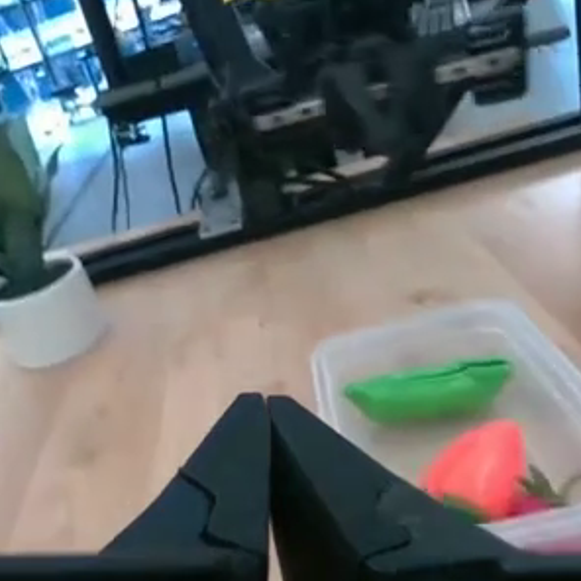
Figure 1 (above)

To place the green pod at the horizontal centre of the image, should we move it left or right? Left.
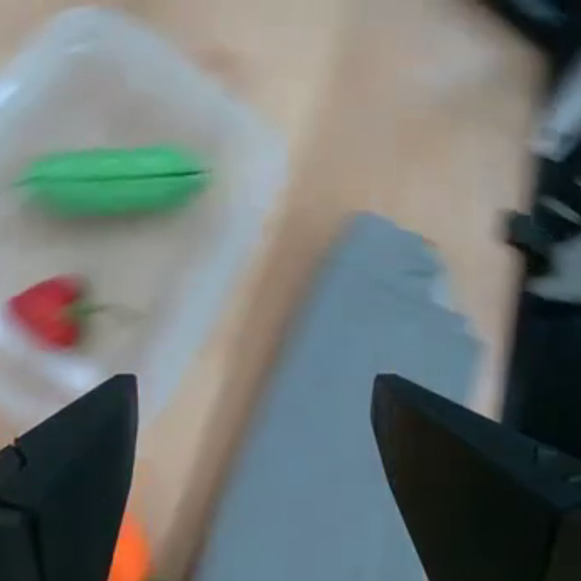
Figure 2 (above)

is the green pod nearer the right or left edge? Left.
